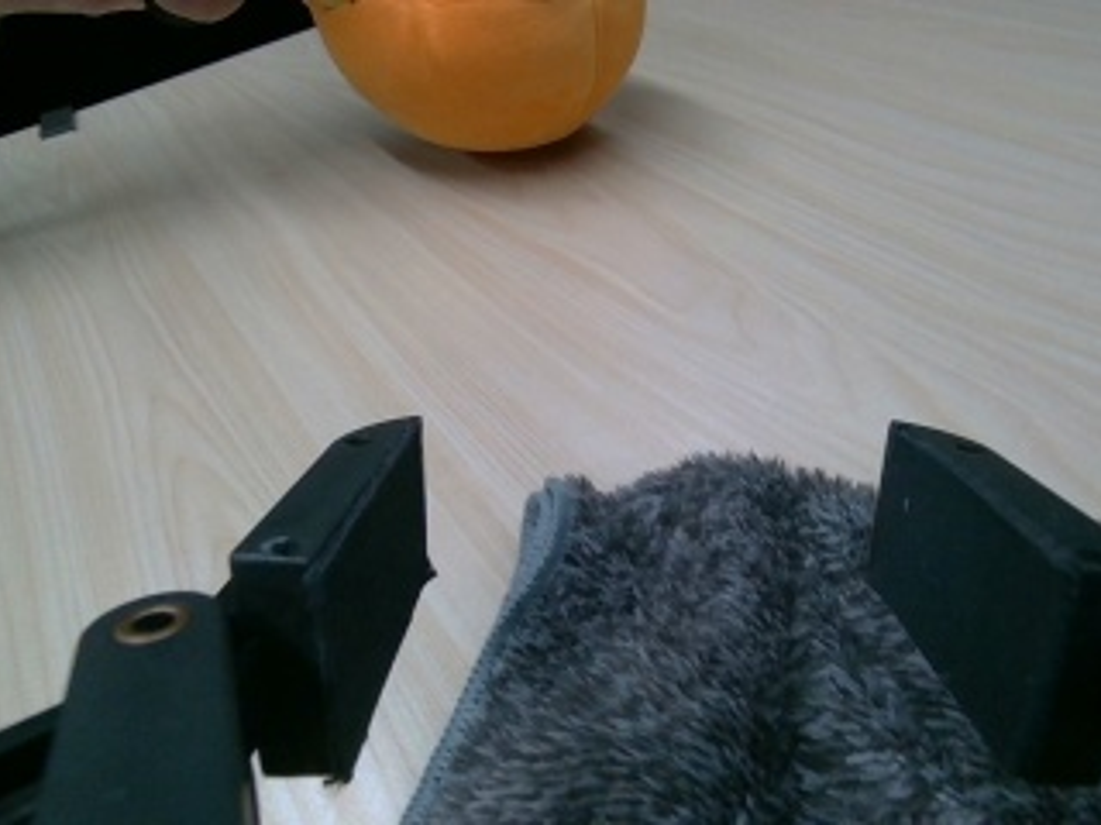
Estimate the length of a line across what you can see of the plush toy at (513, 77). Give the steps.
Actual size ≈ 11.9 cm
Edge pixels: (345, 77), (624, 77)
Size in pixels = 624 − 345 = 279 px
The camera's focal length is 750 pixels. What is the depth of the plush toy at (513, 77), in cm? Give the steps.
Distance from the camera = focal length × actual size / size in pixels = 750 × 11.9 / 279 = 32.0 cm
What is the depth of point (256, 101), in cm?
45.5
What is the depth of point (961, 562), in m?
0.082
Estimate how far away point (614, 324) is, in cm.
25.2
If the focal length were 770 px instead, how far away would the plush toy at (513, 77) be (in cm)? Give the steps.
Distance from the camera = focal length × actual size / size in pixels = 770 × 11.9 / 279 = 32.8 cm
